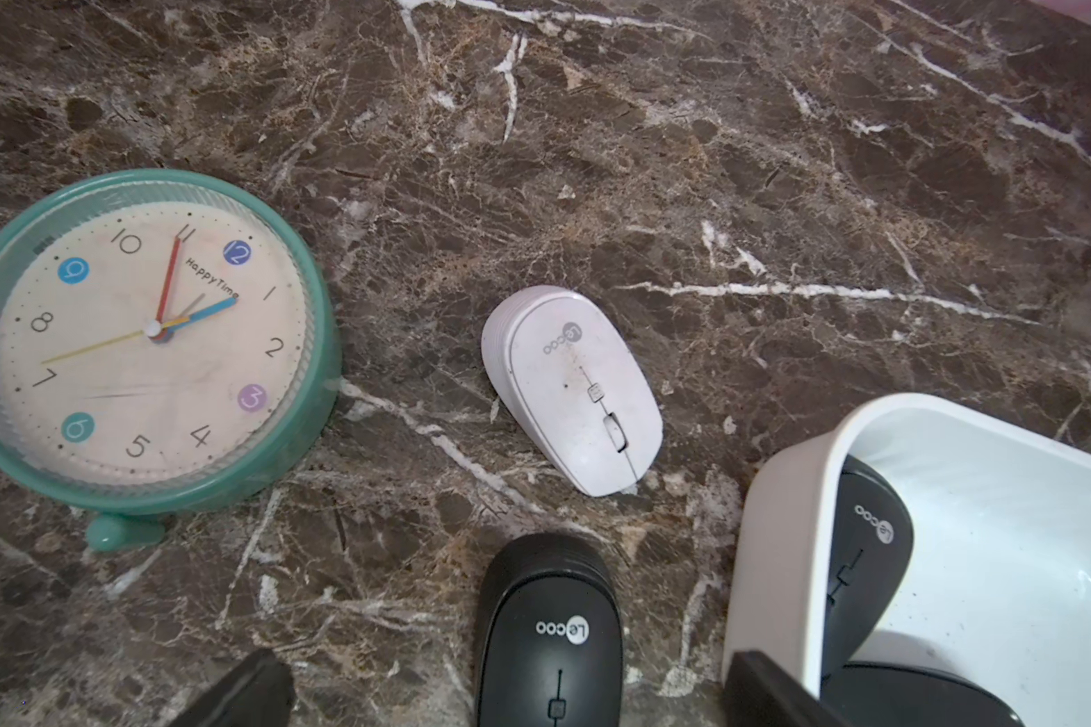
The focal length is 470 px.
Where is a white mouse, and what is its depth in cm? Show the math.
Position in the image: (566, 377)
Edge pixels: (510, 295), (638, 478)
Size in pixels = √((638 − 510)² + (478 − 295)²) = 223 px
Physical size ≈ 9.7 cm
Distance from the camera = focal length × physical size ÷ size in pixels = 470 × 9.7 ÷ 223 = 20.4 cm
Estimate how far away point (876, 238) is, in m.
0.286
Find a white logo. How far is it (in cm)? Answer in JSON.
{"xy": [881, 525], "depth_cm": 20.4}
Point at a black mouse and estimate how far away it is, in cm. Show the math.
Position in the image: (547, 614)
Edge pixels: (476, 676), (622, 678)
Size in pixels = √((622 − 476)² + (678 − 676)²) = 146 px
Physical size ≈ 5.6 cm
Distance from the camera = focal length × physical size ÷ size in pixels = 470 × 5.6 ÷ 146 = 18.0 cm
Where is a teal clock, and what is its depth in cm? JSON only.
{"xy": [144, 356], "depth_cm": 17.5}
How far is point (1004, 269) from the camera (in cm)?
29.7
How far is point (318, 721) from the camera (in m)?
0.183
